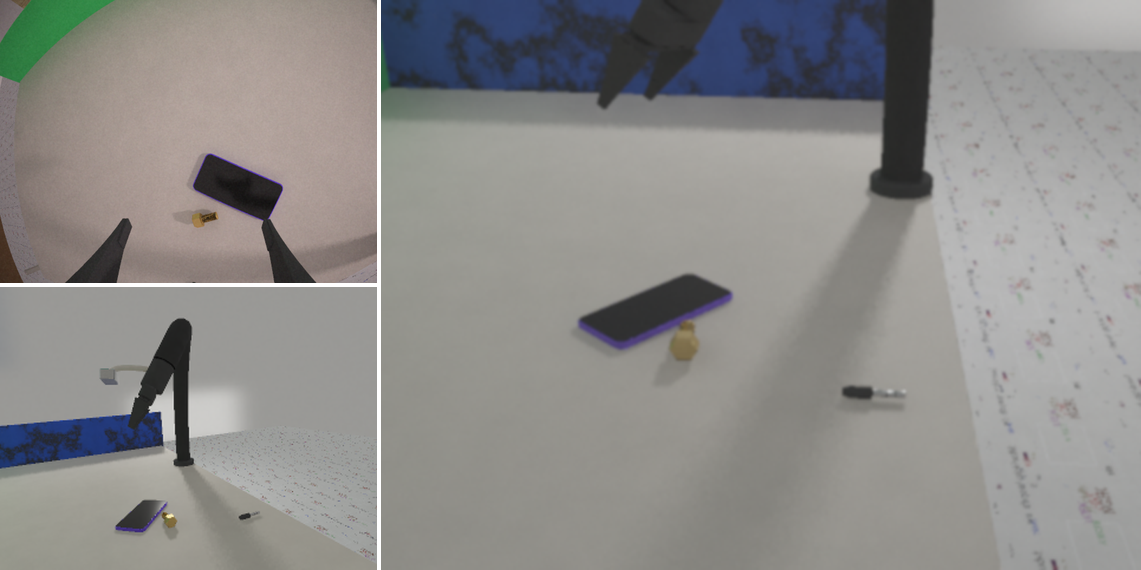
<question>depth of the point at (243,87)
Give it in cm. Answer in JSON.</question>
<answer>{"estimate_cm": 33.7}</answer>
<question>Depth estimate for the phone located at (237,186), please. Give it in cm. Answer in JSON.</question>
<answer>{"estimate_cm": 31.3}</answer>
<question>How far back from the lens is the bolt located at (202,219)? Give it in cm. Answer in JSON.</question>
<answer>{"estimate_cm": 31.4}</answer>
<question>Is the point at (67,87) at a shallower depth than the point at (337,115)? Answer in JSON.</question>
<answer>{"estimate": false}</answer>
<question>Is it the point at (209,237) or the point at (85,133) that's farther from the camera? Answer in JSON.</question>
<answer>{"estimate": "point at (85,133)"}</answer>
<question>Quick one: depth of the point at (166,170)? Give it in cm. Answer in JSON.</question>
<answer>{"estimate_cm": 36.4}</answer>
